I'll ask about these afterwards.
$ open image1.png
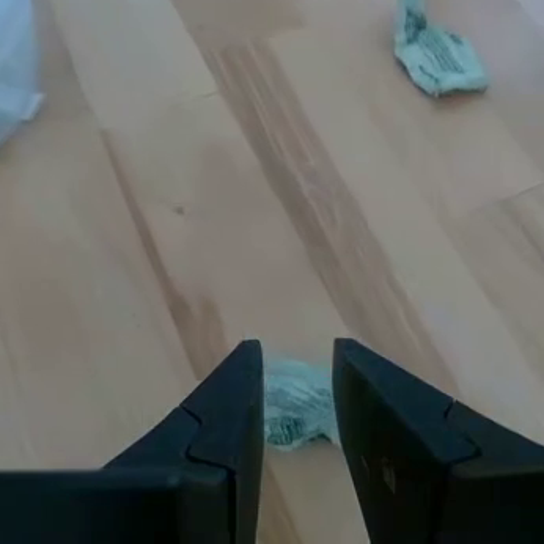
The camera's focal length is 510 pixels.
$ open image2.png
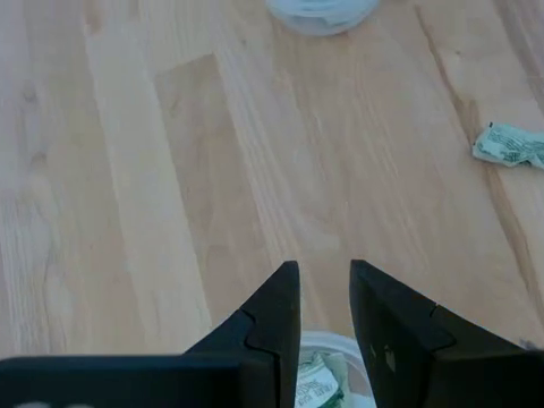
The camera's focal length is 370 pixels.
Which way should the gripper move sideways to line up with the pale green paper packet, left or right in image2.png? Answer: right
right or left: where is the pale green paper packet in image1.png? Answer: right
